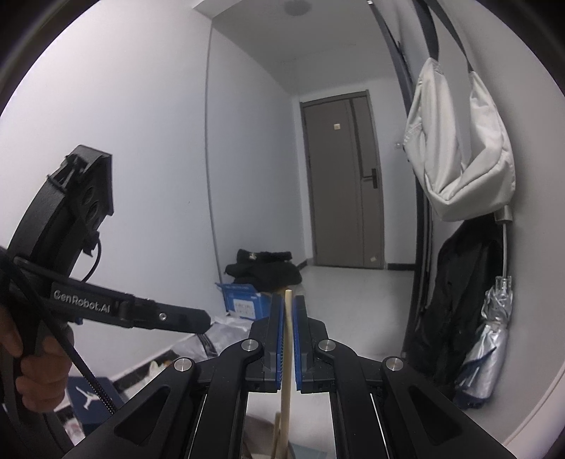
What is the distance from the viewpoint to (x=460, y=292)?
253 millimetres

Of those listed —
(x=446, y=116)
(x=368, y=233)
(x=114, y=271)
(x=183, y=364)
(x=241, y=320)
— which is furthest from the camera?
(x=368, y=233)

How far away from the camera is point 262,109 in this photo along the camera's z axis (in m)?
1.761

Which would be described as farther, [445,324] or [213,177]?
[213,177]

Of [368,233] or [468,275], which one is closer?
[468,275]

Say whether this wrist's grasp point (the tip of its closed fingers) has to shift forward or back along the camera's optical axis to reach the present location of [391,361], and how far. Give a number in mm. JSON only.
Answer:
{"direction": "back", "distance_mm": 61}

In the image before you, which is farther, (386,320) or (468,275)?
(386,320)

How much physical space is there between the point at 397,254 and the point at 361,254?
1.371ft

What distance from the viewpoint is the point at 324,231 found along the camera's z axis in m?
2.530

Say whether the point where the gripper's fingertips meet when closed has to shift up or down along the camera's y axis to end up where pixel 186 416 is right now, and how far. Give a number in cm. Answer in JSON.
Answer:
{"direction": "down", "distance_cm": 1.9}

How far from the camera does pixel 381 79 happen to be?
172.3 cm

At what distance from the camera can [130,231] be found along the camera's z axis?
83.6 centimetres

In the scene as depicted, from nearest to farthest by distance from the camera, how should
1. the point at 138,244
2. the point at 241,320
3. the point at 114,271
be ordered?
the point at 114,271 → the point at 138,244 → the point at 241,320

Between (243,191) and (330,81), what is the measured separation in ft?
5.843

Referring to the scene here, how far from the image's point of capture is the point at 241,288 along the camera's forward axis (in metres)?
1.280

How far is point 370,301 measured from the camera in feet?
5.165

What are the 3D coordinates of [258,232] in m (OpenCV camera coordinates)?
(-0.254, -0.108, 1.779)

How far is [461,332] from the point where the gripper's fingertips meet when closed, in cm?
31.5

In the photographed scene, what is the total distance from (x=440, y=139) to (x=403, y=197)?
1.985 meters

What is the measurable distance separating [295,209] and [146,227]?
168.4 cm

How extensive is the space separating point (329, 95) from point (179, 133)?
1.860m

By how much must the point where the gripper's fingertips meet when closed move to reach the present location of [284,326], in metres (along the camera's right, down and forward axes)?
(-0.004, 0.006, -0.021)

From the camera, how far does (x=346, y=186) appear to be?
2273 millimetres

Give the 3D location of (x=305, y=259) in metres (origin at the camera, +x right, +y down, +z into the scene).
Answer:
(0.197, 0.173, 2.636)

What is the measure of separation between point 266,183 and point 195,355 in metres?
1.484

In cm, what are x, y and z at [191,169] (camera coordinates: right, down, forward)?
(-58.2, -45.1, 115.1)

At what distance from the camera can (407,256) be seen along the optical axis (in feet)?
6.834
